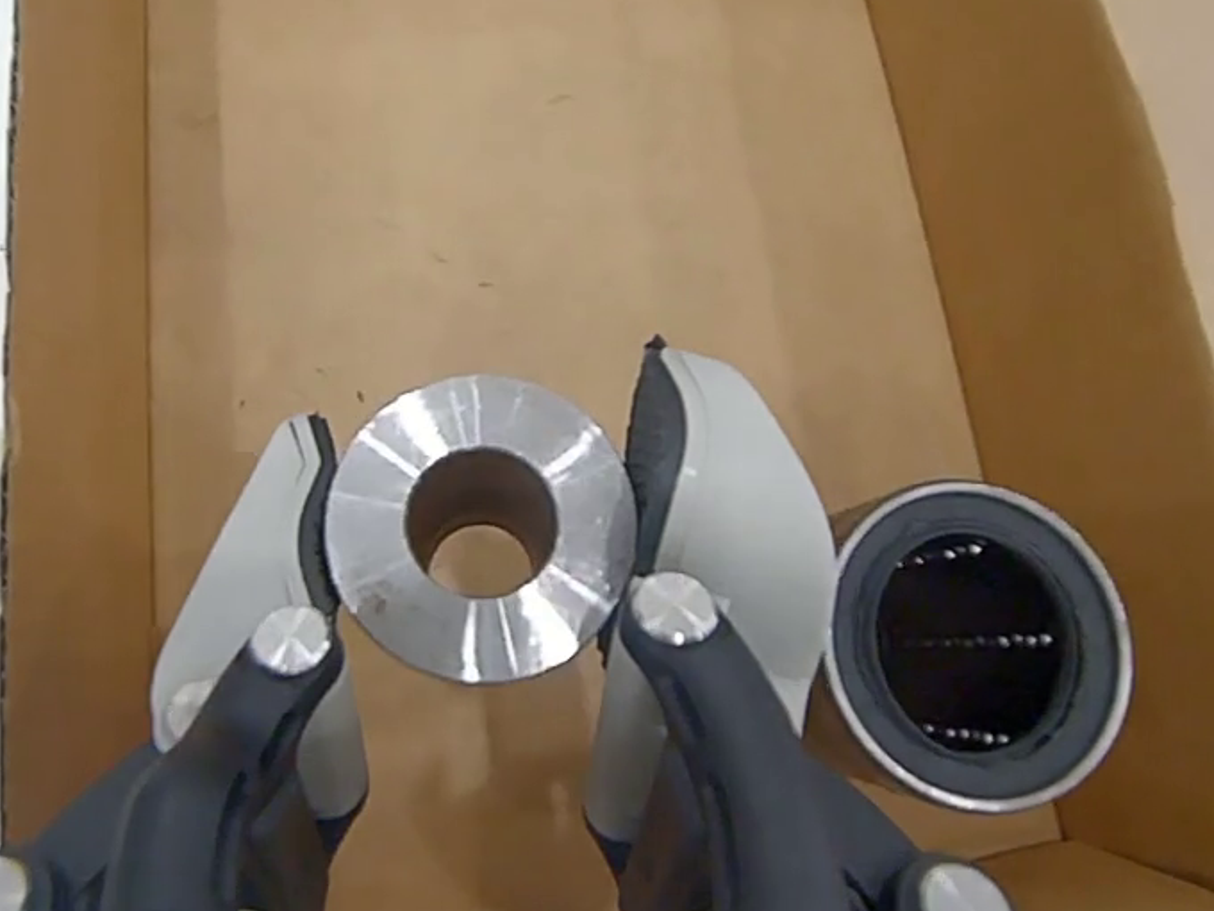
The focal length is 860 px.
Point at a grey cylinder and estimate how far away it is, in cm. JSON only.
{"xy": [975, 668], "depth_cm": 14.7}
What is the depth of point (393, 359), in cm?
21.0
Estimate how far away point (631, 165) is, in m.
0.226
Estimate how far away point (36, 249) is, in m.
0.152
